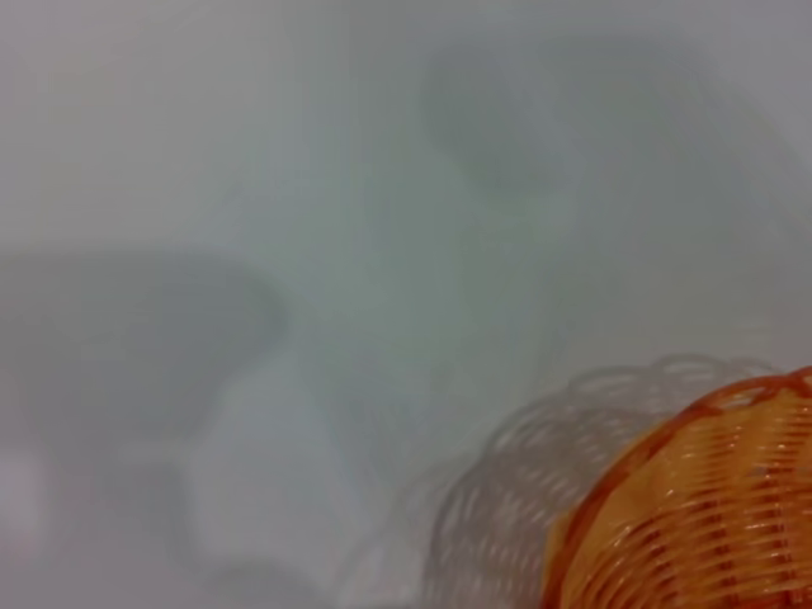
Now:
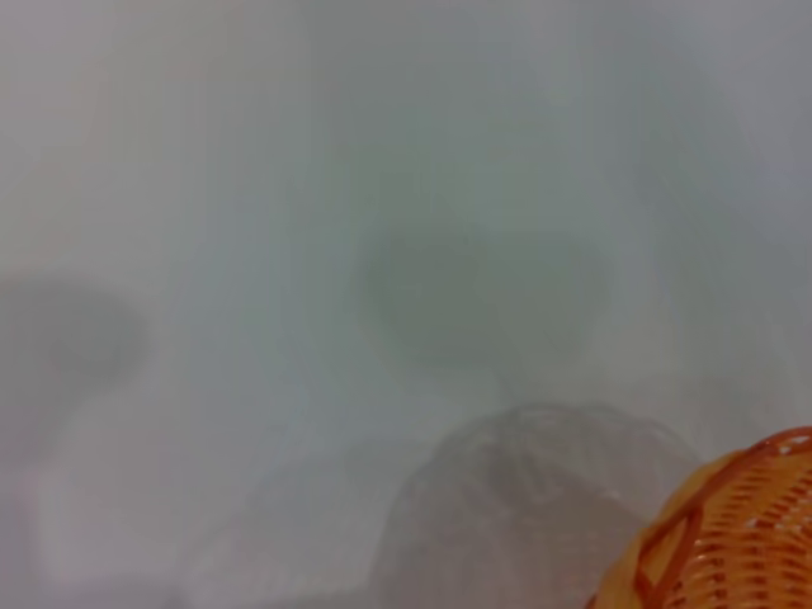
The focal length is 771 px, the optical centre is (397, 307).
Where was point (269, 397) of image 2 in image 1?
[406, 114]
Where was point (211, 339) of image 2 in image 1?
[338, 74]
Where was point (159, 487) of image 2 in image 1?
[339, 208]
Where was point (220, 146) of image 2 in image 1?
out of view
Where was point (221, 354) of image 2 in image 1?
[351, 85]
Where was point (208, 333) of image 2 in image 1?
[334, 69]
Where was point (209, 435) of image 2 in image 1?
[366, 157]
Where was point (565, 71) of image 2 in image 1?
out of view
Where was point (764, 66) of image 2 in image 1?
out of view
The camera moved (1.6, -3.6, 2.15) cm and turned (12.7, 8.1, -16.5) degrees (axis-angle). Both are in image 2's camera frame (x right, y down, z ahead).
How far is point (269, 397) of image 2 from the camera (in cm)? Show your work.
Same point in image 1: (406, 114)
Lens distortion: small
Corrected for the turn = (406, 114) rotated by (-12.7, -8.1, 16.5) degrees = (328, 281)
Disparity in y = 281 - 397 = -116 px
Pixels from centre = 281 - 307 = -26 px
Depth = (focal length * move down - pixels from centre * move ahead) / disparity = (771 * (-3.6) - (-26) * 2.15) / (-116) = (-2775.6 - (-55.9)) / (-116) = -2719.7 / (-116) = 23.4 cm
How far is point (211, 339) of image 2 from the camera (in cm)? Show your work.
Same point in image 1: (338, 74)
Lens distortion: small
Corrected for the turn = (338, 74) rotated by (-12.7, -8.1, 16.5) degrees = (276, 225)
Disparity in y = 225 - 339 = -114 px
Pixels from centre = 225 - 307 = -82 px
Depth = (focal length * move down - pixels from centre * move ahead) / disparity = (771 * (-3.6) - (-82) * 2.15) / (-114) = (-2775.6 - (-176.3)) / (-114) = -2599.3 / (-114) = 22.8 cm
